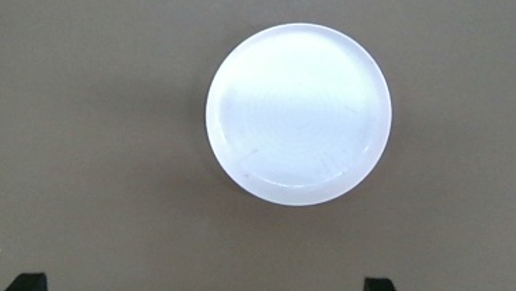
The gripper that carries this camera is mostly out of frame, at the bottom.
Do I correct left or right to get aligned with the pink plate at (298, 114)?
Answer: right
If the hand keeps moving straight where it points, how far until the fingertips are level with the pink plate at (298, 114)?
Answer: roughly 38.2 cm
